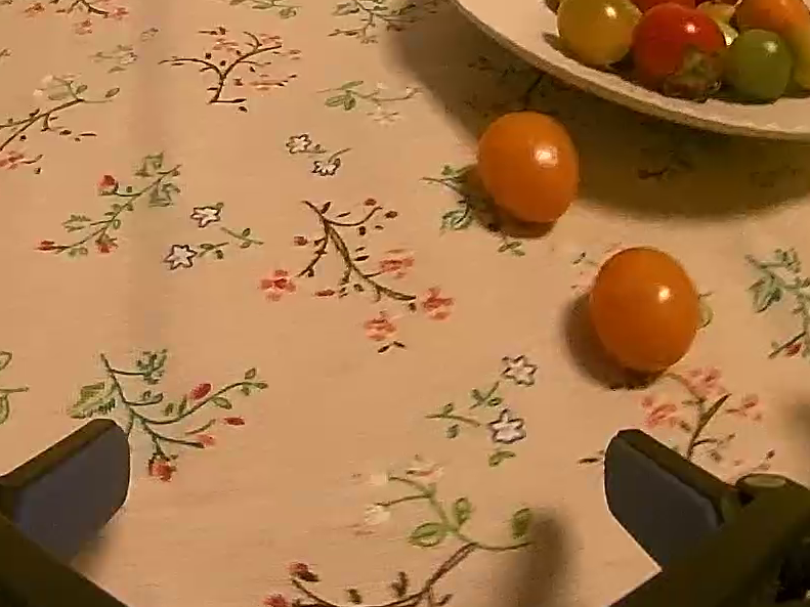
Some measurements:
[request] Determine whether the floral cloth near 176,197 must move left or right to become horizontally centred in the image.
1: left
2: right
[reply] 2
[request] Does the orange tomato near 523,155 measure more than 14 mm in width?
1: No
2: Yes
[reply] 2
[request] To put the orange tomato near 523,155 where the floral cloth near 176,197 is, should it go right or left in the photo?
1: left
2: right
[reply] 1
